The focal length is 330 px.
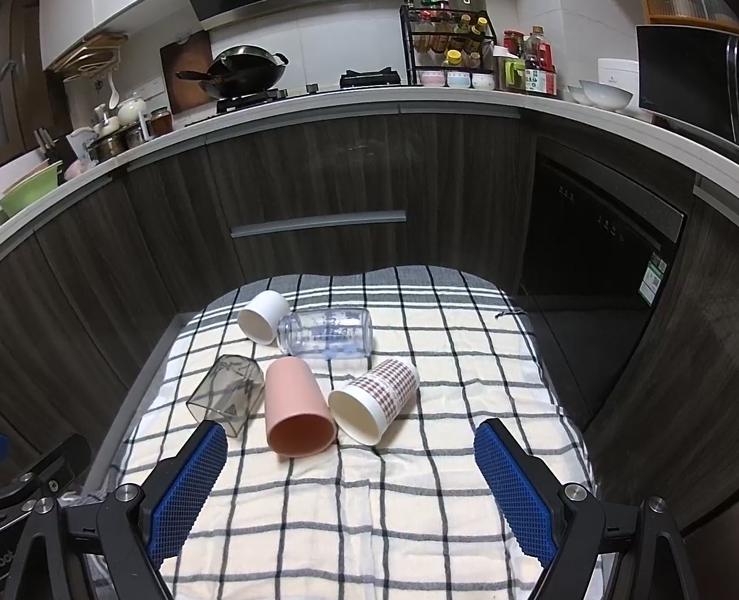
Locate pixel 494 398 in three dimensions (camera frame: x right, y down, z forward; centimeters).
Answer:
(16.0, 12.1, 38.7)

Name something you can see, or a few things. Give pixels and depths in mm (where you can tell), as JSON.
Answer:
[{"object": "spice rack", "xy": [450, 47]}, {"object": "black wok", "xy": [245, 73], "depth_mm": 912}, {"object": "checked cloth", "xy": [345, 528], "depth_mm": 269}]

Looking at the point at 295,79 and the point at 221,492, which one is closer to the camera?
the point at 221,492

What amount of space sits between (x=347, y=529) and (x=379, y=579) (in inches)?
2.46

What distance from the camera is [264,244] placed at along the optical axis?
1.112 meters

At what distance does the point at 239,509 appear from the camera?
0.283 m

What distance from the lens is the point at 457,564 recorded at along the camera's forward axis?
0.748 feet

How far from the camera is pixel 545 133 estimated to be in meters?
0.765

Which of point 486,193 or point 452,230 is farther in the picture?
point 452,230

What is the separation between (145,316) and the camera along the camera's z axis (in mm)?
1085

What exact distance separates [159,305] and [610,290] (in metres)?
1.502

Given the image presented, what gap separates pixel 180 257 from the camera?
1139 millimetres

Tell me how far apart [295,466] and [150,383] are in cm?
110.0

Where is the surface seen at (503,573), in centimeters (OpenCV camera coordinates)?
(13.1, 24.9, 21.2)

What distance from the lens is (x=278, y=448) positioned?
1.069 ft

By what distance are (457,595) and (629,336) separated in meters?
0.554

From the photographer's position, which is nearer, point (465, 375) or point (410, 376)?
point (410, 376)

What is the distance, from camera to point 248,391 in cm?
39.4
